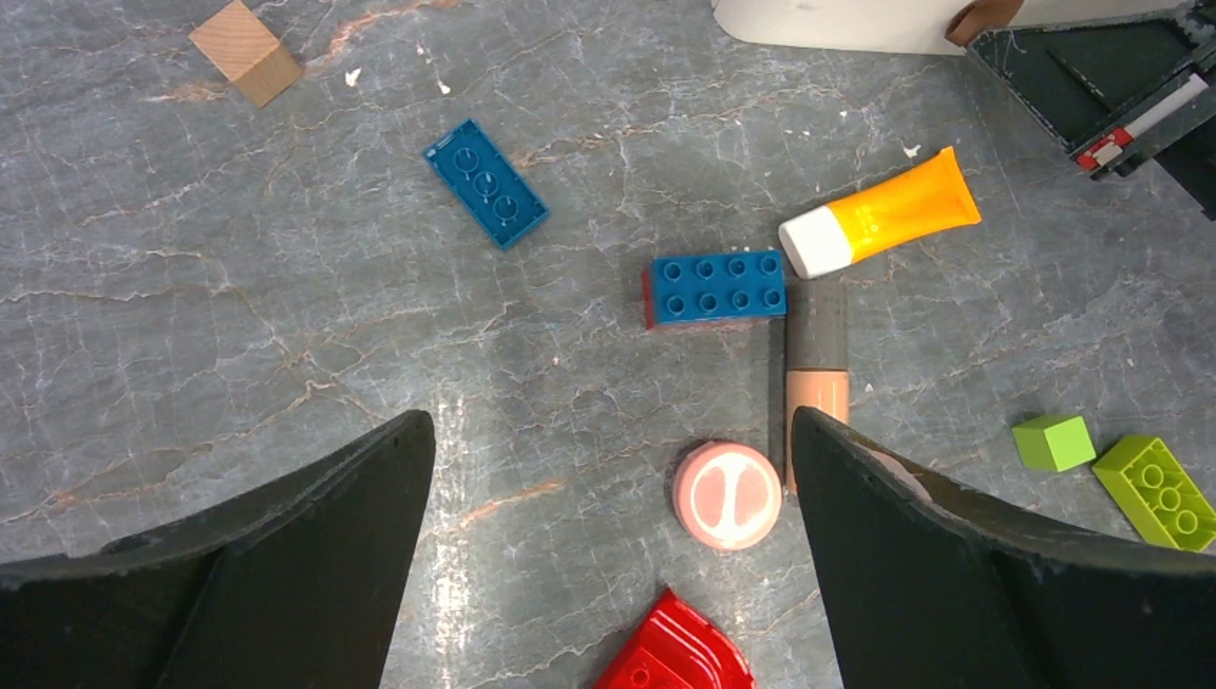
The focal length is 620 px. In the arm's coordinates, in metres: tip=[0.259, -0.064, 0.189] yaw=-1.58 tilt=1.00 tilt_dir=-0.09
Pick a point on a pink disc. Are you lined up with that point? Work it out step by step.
Pink disc: pixel (727, 484)
Going straight down, the gripper lands at: (575, 421)
Gap right in the image ≈ 0.077 m
Gap up in the image ≈ -0.033 m
Image right, in the arm's axes = (cos(yaw), sin(yaw)) = (cos(-1.58), sin(-1.58)) = (-0.009, -1.000)
Image up, in the arm's axes = (-sin(yaw), cos(yaw)) = (1.000, -0.009)
Move = gap right × image right + gap up × image up = 0.077 × (-0.009, -1.000) + (-0.033) × (1.000, -0.009) = (-0.034, -0.077) m
New position = tip + move = (0.259, -0.064) + (-0.034, -0.077) = (0.225, -0.141) m
Distance to move = √((-0.034)² + (-0.077)²) = 0.084 m
Lined up (within 0.02 m)? 0.084 ≥ 0.02, so no
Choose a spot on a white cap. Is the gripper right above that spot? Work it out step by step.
White cap: pixel (816, 247)
Going straight down, the gripper lands at: (575, 421)
Gap right in the image ≈ 0.127 m
Gap up in the image ≈ 0.089 m
Image right, in the arm's axes = (cos(yaw), sin(yaw)) = (cos(-1.58), sin(-1.58)) = (-0.009, -1.000)
Image up, in the arm's axes = (-sin(yaw), cos(yaw)) = (1.000, -0.009)
Move = gap right × image right + gap up × image up = 0.127 × (-0.009, -1.000) + 0.089 × (1.000, -0.009) = (0.088, -0.128) m
New position = tip + move = (0.259, -0.064) + (0.088, -0.128) = (0.347, -0.192) m
Distance to move = √(0.088² + (-0.128)²) = 0.155 m
Lined up (within 0.02 m)? 0.155 ≥ 0.02, so no
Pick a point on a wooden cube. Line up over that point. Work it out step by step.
Wooden cube: pixel (234, 39)
Going straight down, the gripper lands at: (575, 421)
Gap right in the image ≈ -0.162 m
Gap up in the image ≈ 0.181 m
Image right, in the arm's axes = (cos(yaw), sin(yaw)) = (cos(-1.58), sin(-1.58)) = (-0.009, -1.000)
Image up, in the arm's axes = (-sin(yaw), cos(yaw)) = (1.000, -0.009)
Move = gap right × image right + gap up × image up = -0.162 × (-0.009, -1.000) + 0.181 × (1.000, -0.009) = (0.182, 0.160) m
New position = tip + move = (0.259, -0.064) + (0.182, 0.160) = (0.441, 0.096) m
Distance to move = √(0.182² + 0.160²) = 0.242 m
Lined up before moving (within 0.02 m)? 0.242 ≥ 0.02, so no
